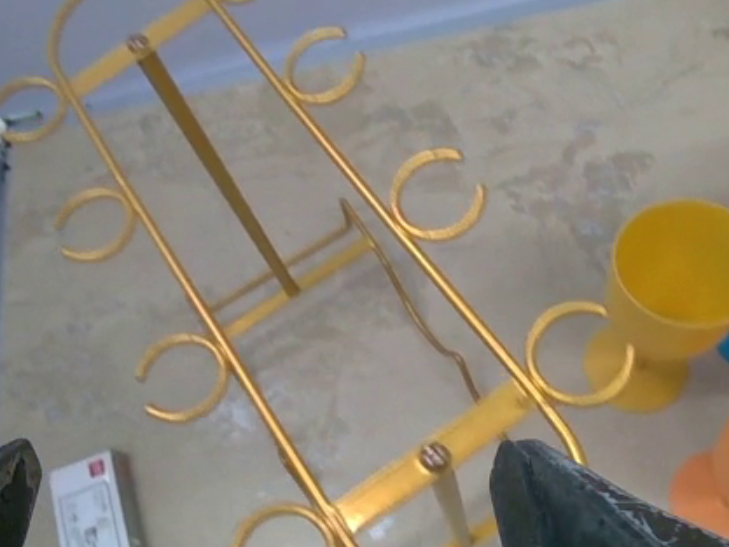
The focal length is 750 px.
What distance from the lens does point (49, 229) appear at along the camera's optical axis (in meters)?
0.719

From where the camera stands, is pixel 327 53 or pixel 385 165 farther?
pixel 327 53

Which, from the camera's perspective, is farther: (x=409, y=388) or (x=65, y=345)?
(x=65, y=345)

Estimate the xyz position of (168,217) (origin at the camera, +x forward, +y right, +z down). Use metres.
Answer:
(0.706, -0.186, -0.052)

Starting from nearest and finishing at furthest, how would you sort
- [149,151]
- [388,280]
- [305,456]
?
[305,456], [388,280], [149,151]

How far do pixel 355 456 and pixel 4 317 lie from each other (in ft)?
1.181

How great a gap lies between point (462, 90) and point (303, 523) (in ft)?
1.380

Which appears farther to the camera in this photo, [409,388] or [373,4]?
[373,4]

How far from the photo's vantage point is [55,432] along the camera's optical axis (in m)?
0.621

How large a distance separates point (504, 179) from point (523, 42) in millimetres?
155

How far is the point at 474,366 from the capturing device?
0.599 m

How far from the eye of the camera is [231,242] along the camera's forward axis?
26.91 inches

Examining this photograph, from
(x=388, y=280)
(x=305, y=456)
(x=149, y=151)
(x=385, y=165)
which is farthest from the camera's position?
(x=149, y=151)

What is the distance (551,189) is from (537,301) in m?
0.107

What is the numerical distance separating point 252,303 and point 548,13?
40.2 centimetres

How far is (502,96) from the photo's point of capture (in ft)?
2.347

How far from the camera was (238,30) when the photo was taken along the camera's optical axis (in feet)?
1.086

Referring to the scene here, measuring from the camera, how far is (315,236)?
2.211 ft

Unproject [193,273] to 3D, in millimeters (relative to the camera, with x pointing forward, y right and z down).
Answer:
(674, -155, 0)

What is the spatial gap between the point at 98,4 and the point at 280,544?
514 mm

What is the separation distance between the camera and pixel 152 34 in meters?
0.344

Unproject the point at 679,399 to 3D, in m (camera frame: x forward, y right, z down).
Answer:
(0.567, 0.234, 0.094)

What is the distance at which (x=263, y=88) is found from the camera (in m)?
0.763
